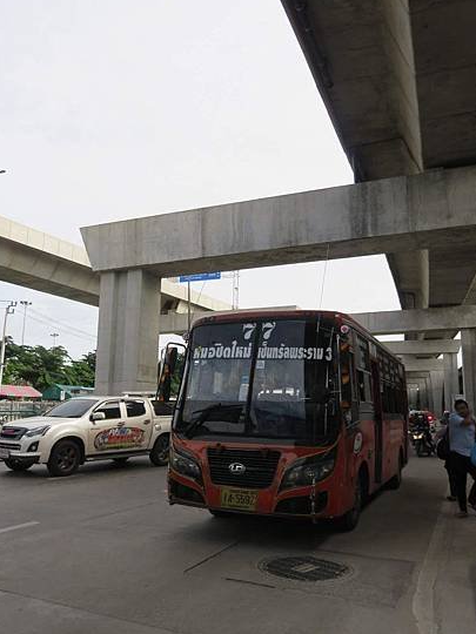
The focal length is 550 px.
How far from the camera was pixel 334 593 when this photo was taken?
4954 millimetres

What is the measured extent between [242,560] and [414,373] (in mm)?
74644

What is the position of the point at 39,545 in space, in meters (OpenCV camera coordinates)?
(-2.34, 2.69, 6.48)

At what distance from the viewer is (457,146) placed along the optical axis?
13.6 meters

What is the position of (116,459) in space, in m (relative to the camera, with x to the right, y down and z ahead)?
(-3.30, 3.90, 15.02)

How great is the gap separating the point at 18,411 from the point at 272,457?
20081 mm

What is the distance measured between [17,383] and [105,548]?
6743cm

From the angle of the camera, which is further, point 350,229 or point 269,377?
point 350,229

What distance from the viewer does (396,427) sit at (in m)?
11.6

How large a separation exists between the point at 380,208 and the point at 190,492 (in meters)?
11.2

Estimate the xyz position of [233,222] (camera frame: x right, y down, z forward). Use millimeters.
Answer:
(-147, -2962, 17309)

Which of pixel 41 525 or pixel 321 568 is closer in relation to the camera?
pixel 321 568

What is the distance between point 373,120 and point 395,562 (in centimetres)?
1094

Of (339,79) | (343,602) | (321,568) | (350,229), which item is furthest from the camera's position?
(350,229)

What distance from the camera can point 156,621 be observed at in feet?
13.8

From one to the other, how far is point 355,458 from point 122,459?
10072 mm

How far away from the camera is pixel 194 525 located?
25.1ft

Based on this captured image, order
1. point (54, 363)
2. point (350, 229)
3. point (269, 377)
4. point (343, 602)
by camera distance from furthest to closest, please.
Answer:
point (54, 363), point (350, 229), point (269, 377), point (343, 602)

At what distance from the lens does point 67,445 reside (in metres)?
12.6

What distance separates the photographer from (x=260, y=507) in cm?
624

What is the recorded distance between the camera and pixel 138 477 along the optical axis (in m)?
12.9

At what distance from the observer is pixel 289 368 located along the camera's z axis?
266 inches

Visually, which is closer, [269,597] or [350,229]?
[269,597]
